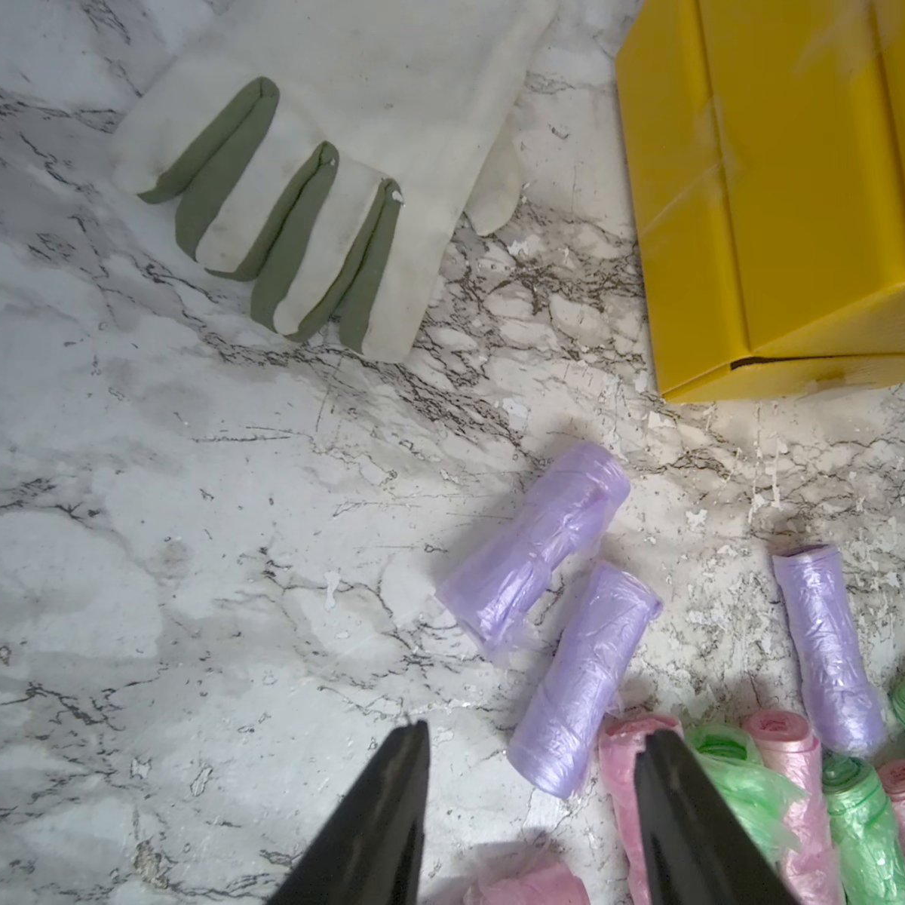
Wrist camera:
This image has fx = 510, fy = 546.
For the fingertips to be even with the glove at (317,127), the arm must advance 22.5 centimetres.
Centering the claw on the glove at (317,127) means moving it 10.2 centimetres to the left and 11.3 centimetres up.
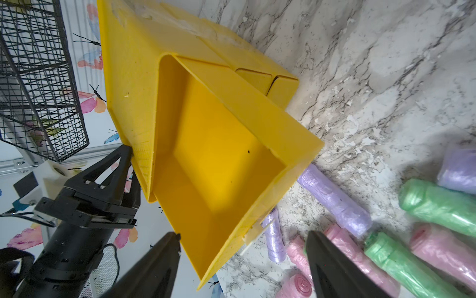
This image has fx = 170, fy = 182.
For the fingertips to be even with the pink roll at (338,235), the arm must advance 10.9 centimetres.
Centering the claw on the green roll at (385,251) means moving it 18.4 centimetres to the right and 11.5 centimetres down.
